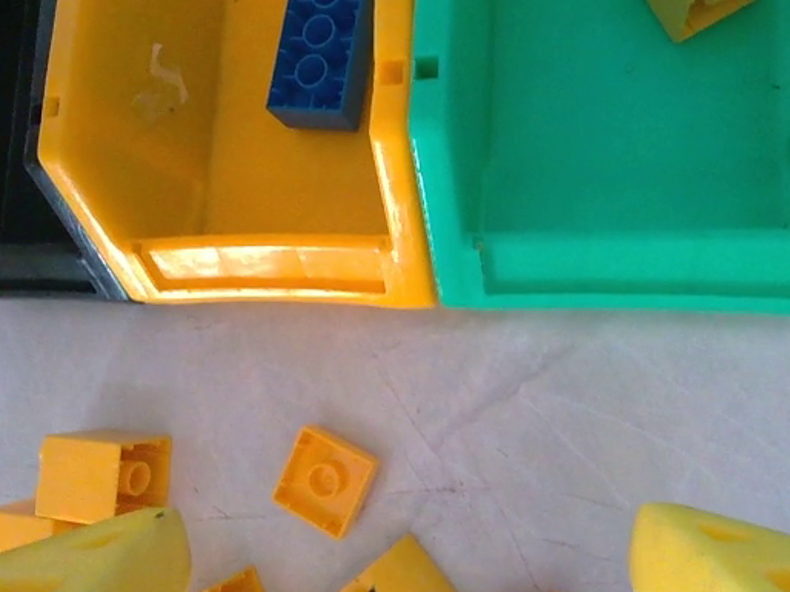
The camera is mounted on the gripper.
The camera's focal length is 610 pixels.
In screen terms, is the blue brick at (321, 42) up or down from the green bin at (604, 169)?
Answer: Up.
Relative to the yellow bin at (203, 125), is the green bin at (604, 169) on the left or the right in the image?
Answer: Right.
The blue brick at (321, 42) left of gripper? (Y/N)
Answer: Y.
